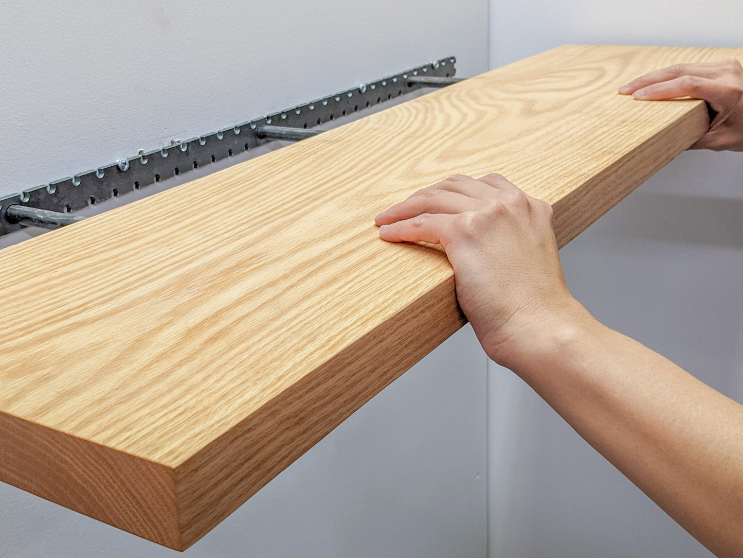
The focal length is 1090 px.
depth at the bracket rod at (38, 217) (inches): 32.4
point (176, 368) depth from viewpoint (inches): 23.2
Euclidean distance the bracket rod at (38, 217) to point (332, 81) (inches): 18.5
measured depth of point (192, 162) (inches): 39.6
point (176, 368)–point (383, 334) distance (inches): 4.7
